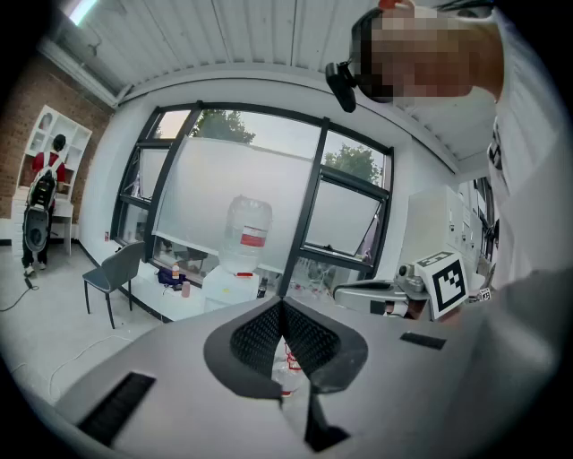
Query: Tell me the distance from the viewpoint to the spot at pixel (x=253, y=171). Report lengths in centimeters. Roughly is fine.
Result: about 136 centimeters
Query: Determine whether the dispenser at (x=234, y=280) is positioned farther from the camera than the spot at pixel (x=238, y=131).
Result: nope
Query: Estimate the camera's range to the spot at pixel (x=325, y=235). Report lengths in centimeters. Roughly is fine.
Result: about 139 centimeters
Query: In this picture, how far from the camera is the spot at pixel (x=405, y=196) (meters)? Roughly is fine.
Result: about 1.11 meters
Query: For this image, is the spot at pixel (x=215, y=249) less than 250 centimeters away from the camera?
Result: yep
